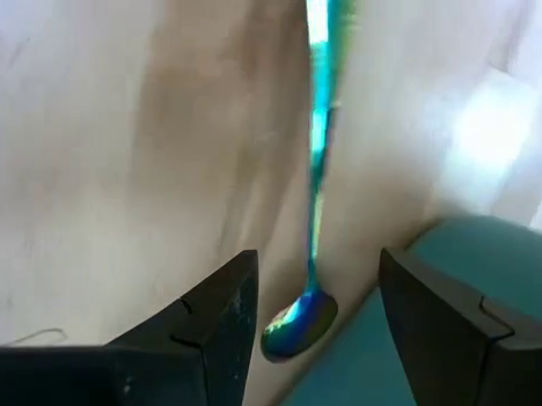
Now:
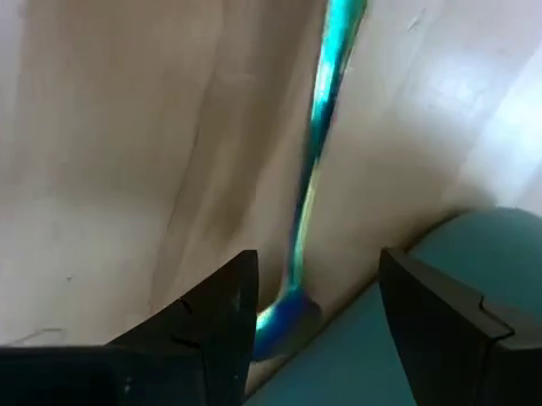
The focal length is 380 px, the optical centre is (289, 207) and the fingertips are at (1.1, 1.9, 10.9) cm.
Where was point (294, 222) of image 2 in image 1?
[308, 231]
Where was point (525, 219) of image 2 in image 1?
[501, 224]
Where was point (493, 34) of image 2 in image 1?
[437, 87]
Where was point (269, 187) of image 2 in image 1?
[289, 208]
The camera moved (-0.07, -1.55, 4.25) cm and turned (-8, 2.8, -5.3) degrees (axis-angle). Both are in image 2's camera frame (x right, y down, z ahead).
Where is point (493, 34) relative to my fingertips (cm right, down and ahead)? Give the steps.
In image 1: (437, 87)
Lens distortion: small
Without the rotation = (437, 87) rotated by (8, -2.8, 5.3) degrees = (436, 43)
Shift in x = 436 - 493 = -57 px
Pixels from centre = 436 - 289 = 147 px
Depth = (focal length · move right - pixels from centre · move ahead) / shift = (380 · (-0.07) - 147 · 4.25) / (-57) = (-26.6 - 624.75) / (-57) = -651.35 / (-57) = 11.4 cm
Right of the camera = (x - centre x) · depth / focal length = (493 - 289) · 11.4 / 380 = 6.1 cm
Down from the camera = (y - centre y) · depth / focal length = (34 - 207) · 11.4 / 380 = -5.2 cm
From the fingertips = (right, down, depth) - fingertips = (6.1, -5.2, 11.4) - (1.1, 1.9, 10.9) = (5.0, -7.1, 0.5) cm
Between the fingers? no
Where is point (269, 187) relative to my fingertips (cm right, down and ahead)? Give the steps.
In image 1: (289, 208)
Lens distortion: small
Without the rotation = (289, 208) rotated by (8, -2.8, 5.3) degrees = (273, 154)
Shift in y = 154 - 187 = -33 px
Pixels from centre = 154 - 207 = -53 px
Depth = (focal length · move down - pixels from centre · move ahead) / shift = (380 · (-1.55) - (-53) · 4.25) / (-33) = (-589 - (-225.25)) / (-33) = -363.75 / (-33) = 11.0 cm
Right of the camera = (x - centre x) · depth / focal length = (269 - 289) · 11.0 / 380 = -0.6 cm
Down from the camera = (y - centre y) · depth / focal length = (187 - 207) · 11.0 / 380 = -0.6 cm
From the fingertips = (right, down, depth) - fingertips = (-0.6, -0.6, 11.0) - (1.1, 1.9, 10.9) = (-1.7, -2.5, 0.1) cm
Between the fingers? no
